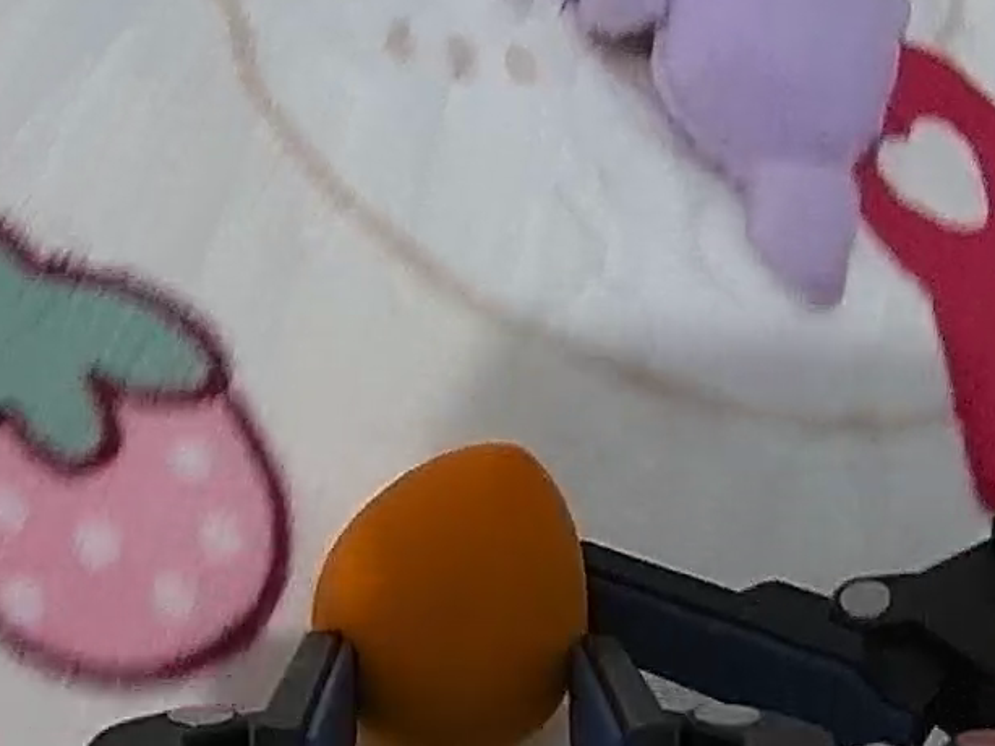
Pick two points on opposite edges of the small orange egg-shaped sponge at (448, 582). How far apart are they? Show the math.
Physical size ≈ 3.8 cm
Edges: (397, 479), (525, 736)
Size in the image = √((525 - 397)² + (736 - 479)²) = 287 px
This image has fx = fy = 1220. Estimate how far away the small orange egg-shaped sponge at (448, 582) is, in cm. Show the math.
Distance = focal length · physical size / size in the image = 1220 · 3.8 / 287 = 16.2 cm
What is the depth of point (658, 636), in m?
0.163
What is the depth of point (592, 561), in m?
0.169
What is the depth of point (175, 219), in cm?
20.8
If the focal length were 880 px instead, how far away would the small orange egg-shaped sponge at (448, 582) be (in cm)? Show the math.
Distance = focal length · physical size / size in the image = 880 · 3.8 / 287 = 11.7 cm
